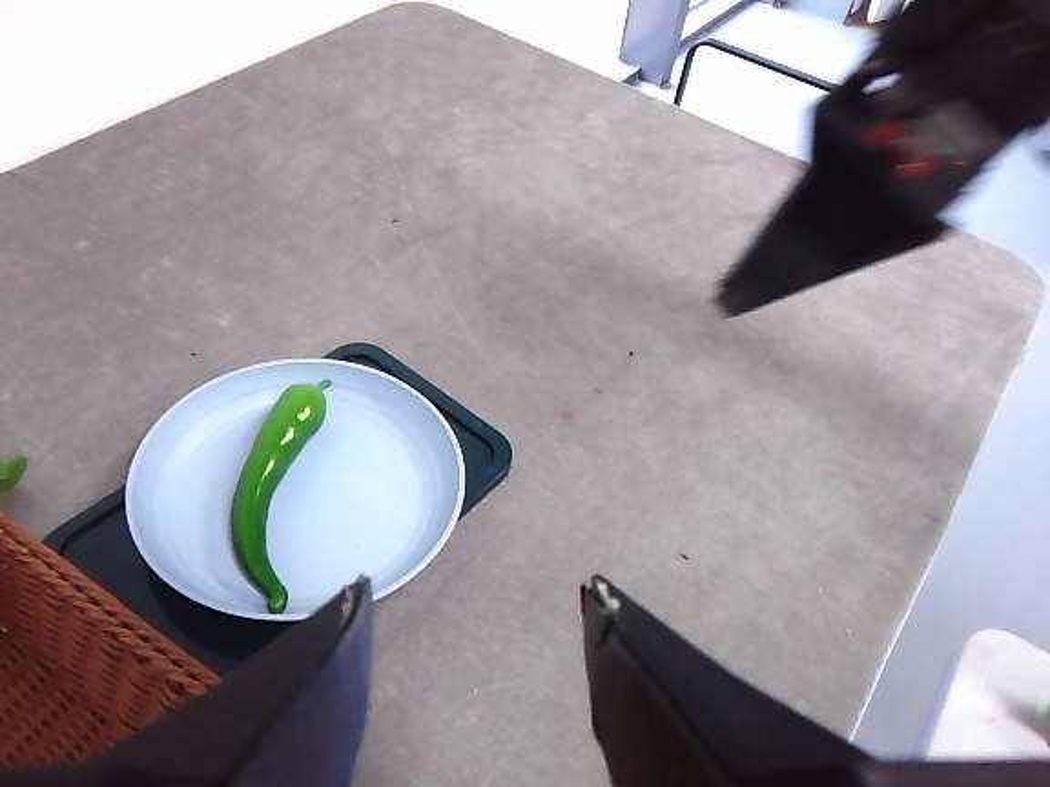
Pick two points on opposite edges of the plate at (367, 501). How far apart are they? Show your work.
Real size: about 20.5 cm
Opposite edges: (130, 531), (455, 444)
Apparent size = sqrt((455 - 130)^2 + (531 - 444)^2) = 336 px
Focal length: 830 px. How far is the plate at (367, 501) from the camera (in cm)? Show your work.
Distance = focal length * real size / apparent size = 830 * 20.5 / 336 = 50.6 cm
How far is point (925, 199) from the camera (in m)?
0.282
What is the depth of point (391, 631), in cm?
47.6
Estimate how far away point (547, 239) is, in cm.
73.5
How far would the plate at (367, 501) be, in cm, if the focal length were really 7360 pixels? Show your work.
Distance = focal length * real size / apparent size = 7360 * 20.5 / 336 = 449.0 cm
